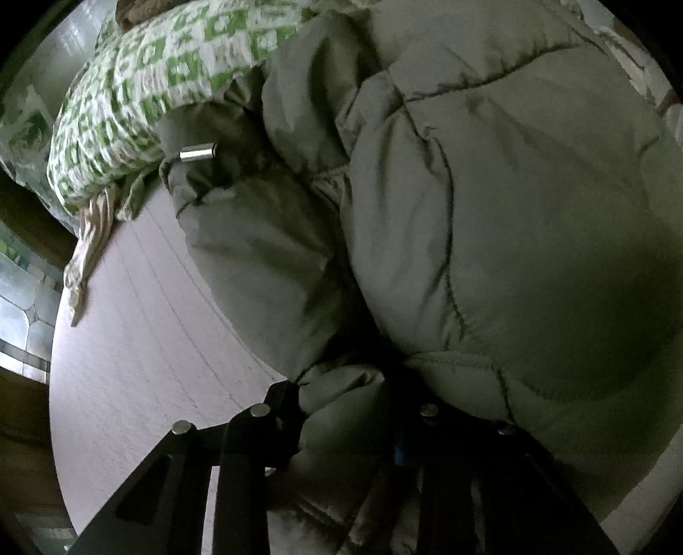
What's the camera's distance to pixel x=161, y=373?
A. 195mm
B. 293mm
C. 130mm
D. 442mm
A. 195mm
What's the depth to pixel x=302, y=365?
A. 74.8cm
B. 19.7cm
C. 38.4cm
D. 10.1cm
D. 10.1cm
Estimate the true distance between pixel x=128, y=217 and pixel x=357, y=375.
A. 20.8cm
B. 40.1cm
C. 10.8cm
B. 40.1cm
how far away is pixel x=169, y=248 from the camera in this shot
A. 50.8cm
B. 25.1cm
B. 25.1cm
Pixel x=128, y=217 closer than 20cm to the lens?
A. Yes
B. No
B. No
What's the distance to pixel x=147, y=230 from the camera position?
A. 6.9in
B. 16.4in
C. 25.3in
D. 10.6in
D. 10.6in
